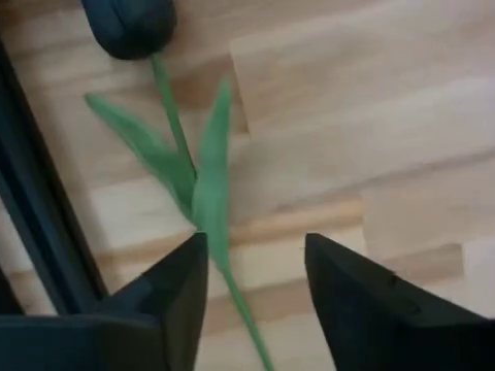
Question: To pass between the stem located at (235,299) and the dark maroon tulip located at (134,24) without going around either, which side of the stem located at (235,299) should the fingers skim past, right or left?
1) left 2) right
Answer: 1

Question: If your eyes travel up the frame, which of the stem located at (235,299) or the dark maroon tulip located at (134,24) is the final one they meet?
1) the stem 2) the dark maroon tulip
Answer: 2

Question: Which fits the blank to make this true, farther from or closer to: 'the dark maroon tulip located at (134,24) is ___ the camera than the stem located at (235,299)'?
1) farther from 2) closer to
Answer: 2

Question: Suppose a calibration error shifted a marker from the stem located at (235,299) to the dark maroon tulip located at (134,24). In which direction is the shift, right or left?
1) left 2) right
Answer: 1

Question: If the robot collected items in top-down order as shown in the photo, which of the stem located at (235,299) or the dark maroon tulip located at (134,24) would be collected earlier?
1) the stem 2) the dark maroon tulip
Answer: 2

